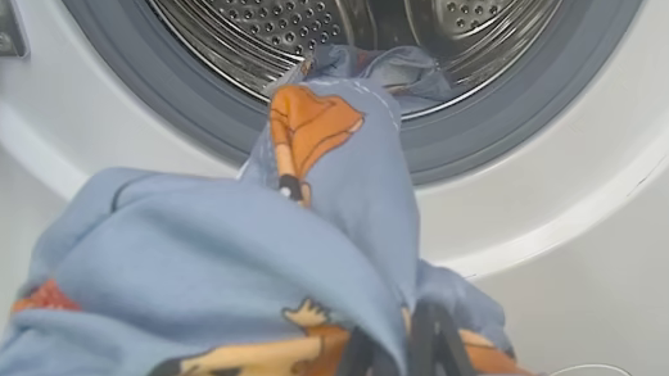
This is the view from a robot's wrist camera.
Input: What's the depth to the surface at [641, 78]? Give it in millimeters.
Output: about 358 mm
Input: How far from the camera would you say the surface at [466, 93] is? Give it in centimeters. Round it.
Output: about 40 cm
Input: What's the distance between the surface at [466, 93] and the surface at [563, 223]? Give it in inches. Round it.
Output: about 4 in
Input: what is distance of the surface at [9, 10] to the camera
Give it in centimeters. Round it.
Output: about 34 cm
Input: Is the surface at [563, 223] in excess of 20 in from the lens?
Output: no
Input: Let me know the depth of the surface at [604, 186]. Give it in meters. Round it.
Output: about 0.39 m
